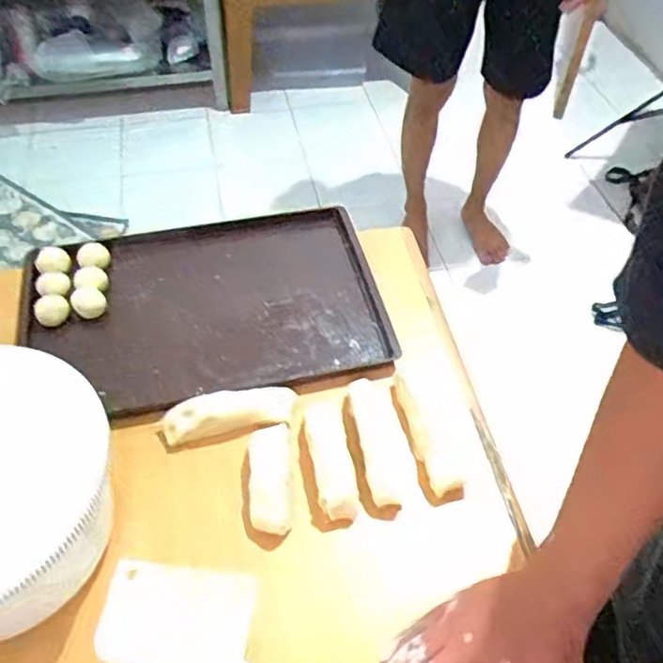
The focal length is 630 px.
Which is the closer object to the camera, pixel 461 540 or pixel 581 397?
pixel 461 540

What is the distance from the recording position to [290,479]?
55.0cm

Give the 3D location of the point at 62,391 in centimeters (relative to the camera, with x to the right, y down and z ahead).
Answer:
(-21.2, 4.7, 49.6)

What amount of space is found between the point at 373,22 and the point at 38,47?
3.734 feet

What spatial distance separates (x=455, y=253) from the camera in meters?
2.054

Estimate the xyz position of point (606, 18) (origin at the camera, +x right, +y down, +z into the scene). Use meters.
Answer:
(1.088, -1.240, 2.493)

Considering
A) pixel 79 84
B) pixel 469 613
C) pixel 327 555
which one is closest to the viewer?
pixel 469 613

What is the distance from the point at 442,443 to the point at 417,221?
139.5 cm

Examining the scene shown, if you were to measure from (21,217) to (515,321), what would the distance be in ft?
4.883

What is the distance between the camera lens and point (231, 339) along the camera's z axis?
2.148ft

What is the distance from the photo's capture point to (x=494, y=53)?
161.7 cm

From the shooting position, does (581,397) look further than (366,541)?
Yes

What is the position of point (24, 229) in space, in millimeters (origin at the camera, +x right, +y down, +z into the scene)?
(-897, -298, 1842)

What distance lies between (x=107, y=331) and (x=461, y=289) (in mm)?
1255

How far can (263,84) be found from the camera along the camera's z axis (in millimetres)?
2172

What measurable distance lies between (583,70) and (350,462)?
2471mm

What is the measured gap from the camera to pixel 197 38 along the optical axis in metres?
2.317

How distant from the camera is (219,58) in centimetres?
222.4

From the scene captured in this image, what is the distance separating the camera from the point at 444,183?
1.861m

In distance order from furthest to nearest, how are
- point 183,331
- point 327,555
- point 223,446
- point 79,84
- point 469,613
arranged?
point 79,84, point 183,331, point 223,446, point 327,555, point 469,613

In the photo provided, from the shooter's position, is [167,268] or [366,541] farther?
[167,268]

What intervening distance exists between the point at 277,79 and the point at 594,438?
203.1 centimetres

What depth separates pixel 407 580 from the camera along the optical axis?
0.524 m
